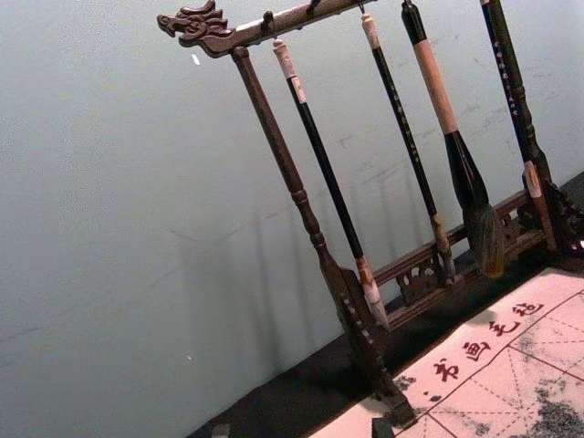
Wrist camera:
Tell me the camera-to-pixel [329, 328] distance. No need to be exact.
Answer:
Roughly 353 millimetres
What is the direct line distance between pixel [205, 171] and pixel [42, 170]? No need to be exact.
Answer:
Roughly 121 millimetres
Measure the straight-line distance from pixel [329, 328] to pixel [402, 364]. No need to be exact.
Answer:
Roughly 110 millimetres
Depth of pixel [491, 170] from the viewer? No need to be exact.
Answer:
Roughly 407 millimetres
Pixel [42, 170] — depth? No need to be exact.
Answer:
Roughly 269 millimetres
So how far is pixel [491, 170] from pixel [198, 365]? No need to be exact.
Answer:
Roughly 371 millimetres
